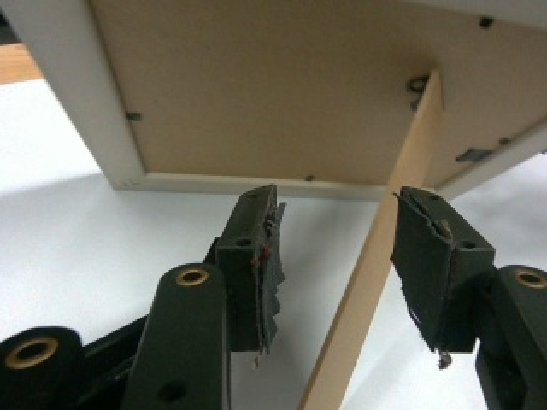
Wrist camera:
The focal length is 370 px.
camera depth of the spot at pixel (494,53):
13 centimeters
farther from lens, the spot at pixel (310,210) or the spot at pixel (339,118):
the spot at pixel (310,210)
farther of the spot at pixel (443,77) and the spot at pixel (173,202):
the spot at pixel (173,202)
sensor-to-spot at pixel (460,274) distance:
7 centimeters
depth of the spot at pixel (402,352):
21 centimeters
